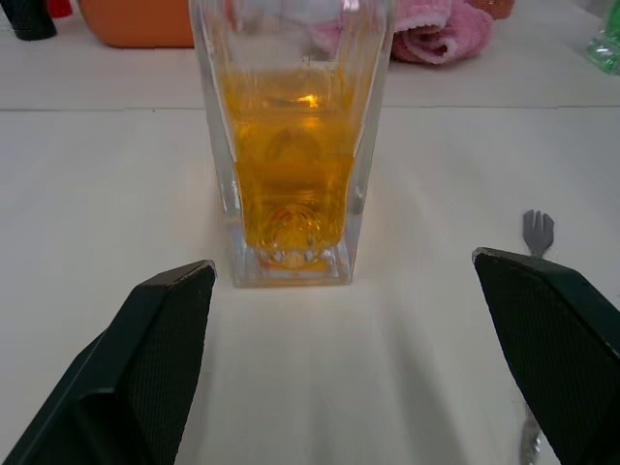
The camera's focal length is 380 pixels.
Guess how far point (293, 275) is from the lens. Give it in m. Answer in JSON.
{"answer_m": 0.168}
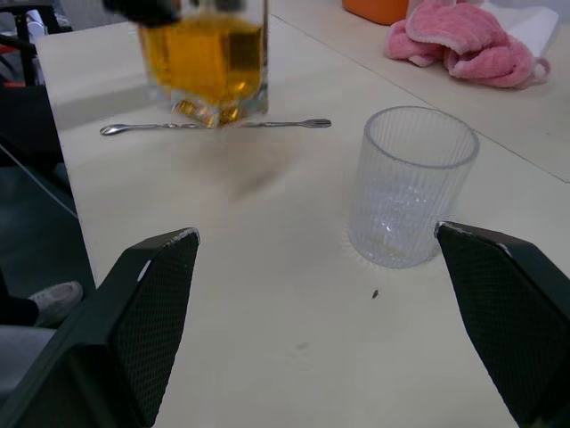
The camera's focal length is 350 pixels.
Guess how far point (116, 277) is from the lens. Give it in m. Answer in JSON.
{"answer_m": 0.066}
